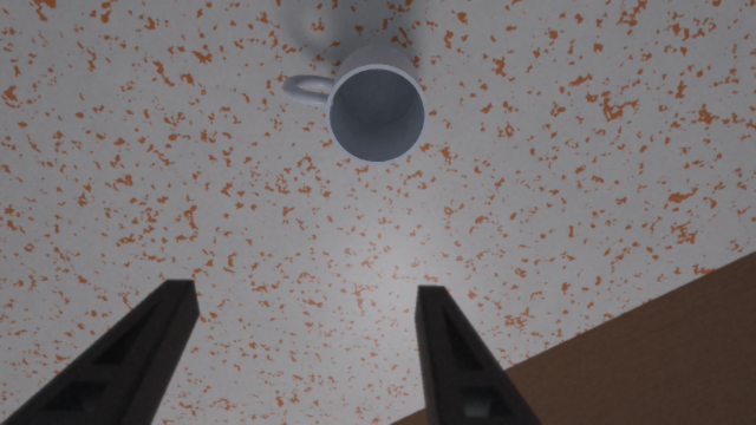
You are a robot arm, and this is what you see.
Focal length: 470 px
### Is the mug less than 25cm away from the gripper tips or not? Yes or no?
no

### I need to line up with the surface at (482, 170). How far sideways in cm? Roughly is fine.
right by 12

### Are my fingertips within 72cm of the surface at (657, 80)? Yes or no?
yes

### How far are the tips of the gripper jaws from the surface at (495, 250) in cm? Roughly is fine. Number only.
41

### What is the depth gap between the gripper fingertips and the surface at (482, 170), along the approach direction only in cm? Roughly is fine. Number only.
33

